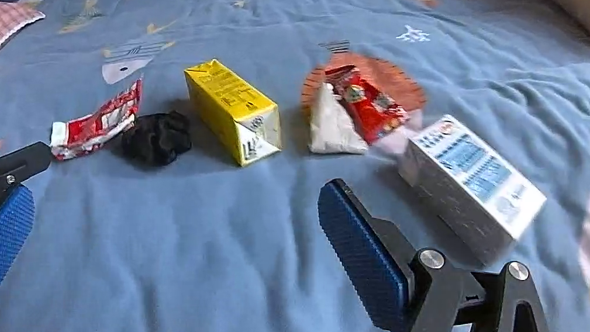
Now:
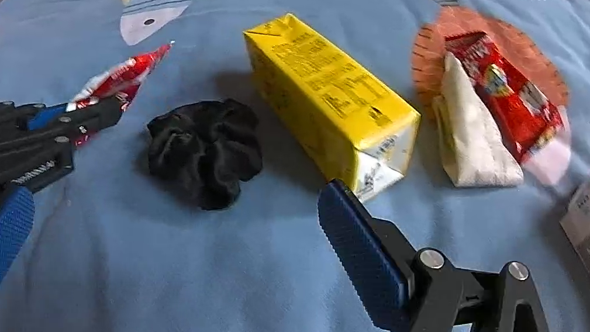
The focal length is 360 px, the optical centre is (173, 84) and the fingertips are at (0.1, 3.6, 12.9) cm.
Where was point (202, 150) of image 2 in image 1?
[153, 132]
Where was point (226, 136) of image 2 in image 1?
[168, 127]
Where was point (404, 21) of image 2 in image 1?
[302, 65]
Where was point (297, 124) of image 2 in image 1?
[210, 119]
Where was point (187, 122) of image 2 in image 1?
[145, 122]
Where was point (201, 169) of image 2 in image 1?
[152, 141]
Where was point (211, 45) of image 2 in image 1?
[167, 83]
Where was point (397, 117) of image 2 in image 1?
[262, 106]
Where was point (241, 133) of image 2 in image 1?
[177, 126]
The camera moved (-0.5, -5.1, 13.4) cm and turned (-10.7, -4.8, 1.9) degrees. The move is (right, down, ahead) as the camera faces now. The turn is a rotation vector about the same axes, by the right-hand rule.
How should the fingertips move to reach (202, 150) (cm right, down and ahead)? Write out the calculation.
In image 1: (153, 132)
Lens distortion: small
Without the rotation = (153, 132) rotated by (10.7, 4.8, -1.9) degrees = (184, 65)
Parallax in y = 65 - 150 = -85 px
Pixels from centre = 65 - 84 = -19 px
Depth = (focal length * move down - pixels from centre * move ahead) / parallax = (360 * (-5.1) - (-19) * 13.4) / (-85) = (-1836 - (-254.6)) / (-85) = -1581.4 / (-85) = 18.6 cm
Right of the camera = (x - centre x) * depth / focal length = (202 - 173) * 18.6 / 360 = 1.5 cm
Down from the camera = (y - centre y) * depth / focal length = (150 - 84) * 18.6 / 360 = 3.4 cm
Offset = (right, down, depth) - fingertips = (1.5, 3.4, 18.6) - (0.1, 3.6, 12.9) = (1.4, -0.2, 5.7) cm
Would the fingertips close on that exact spot? no
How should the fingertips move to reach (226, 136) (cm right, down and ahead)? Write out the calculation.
In image 1: (168, 127)
Lens distortion: small
Without the rotation = (168, 127) rotated by (10.7, 4.8, -1.9) degrees = (199, 59)
Parallax in y = 59 - 136 = -77 px
Pixels from centre = 59 - 84 = -25 px
Depth = (focal length * move down - pixels from centre * move ahead) / parallax = (360 * (-5.1) - (-25) * 13.4) / (-77) = (-1836 - (-335)) / (-77) = -1501 / (-77) = 19.5 cm
Right of the camera = (x - centre x) * depth / focal length = (226 - 173) * 19.5 / 360 = 2.9 cm
Down from the camera = (y - centre y) * depth / focal length = (136 - 84) * 19.5 / 360 = 2.8 cm
Offset = (right, down, depth) - fingertips = (2.9, 2.8, 19.5) - (0.1, 3.6, 12.9) = (2.8, -0.8, 6.6) cm
Would the fingertips close on that exact spot? no
